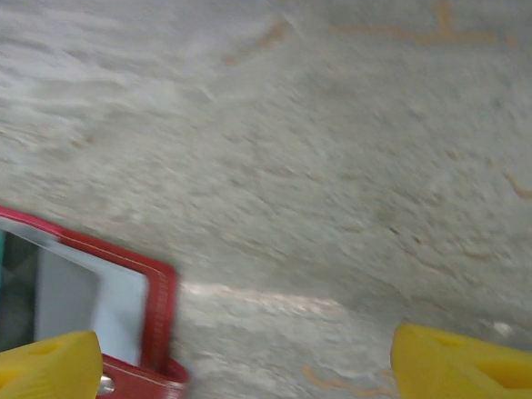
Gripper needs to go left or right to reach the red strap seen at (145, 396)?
Left

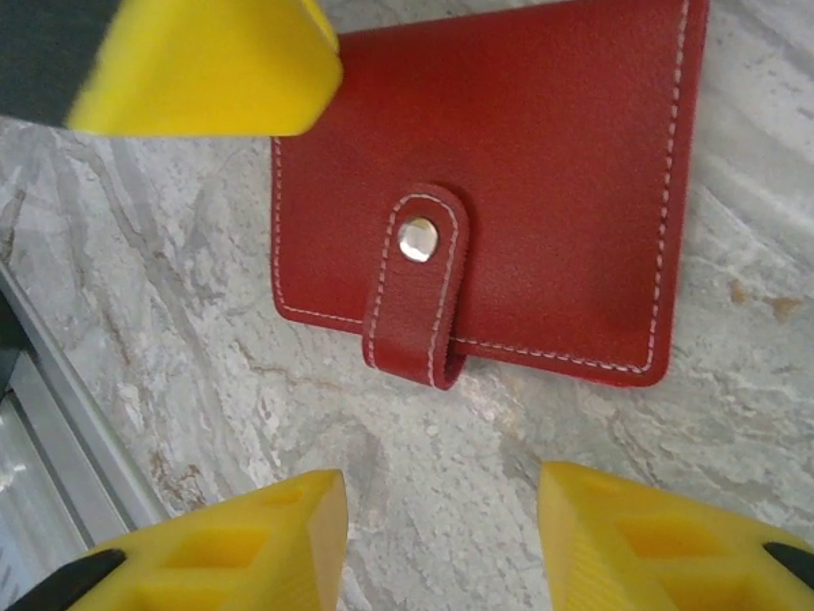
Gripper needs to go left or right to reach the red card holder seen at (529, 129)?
Right

